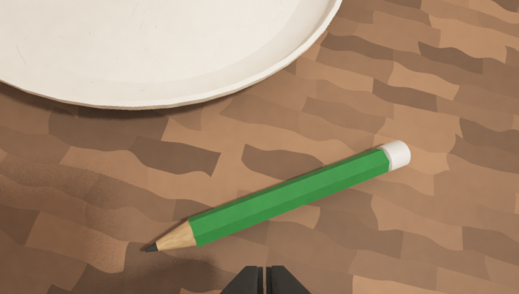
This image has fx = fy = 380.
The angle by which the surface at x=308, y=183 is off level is 0°.
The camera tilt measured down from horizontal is 65°.
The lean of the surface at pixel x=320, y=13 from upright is 55°.
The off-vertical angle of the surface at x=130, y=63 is 90°.
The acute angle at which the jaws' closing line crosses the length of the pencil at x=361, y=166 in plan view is 22°.
